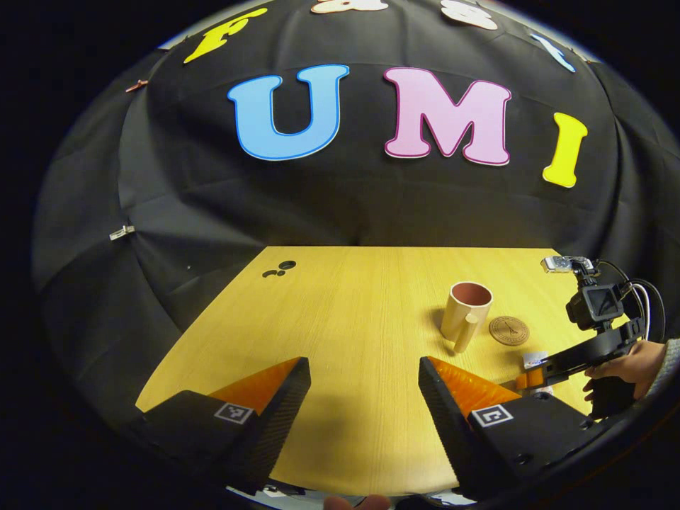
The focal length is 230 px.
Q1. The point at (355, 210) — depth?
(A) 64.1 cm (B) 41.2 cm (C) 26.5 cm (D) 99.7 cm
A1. A

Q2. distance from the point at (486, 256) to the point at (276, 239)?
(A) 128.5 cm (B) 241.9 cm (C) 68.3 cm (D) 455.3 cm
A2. C

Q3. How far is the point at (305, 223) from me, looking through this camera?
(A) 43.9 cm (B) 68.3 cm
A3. B

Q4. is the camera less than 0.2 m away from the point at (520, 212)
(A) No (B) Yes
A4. A

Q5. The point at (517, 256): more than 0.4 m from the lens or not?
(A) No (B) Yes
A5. B

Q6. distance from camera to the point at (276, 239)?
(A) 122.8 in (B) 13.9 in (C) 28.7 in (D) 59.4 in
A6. C

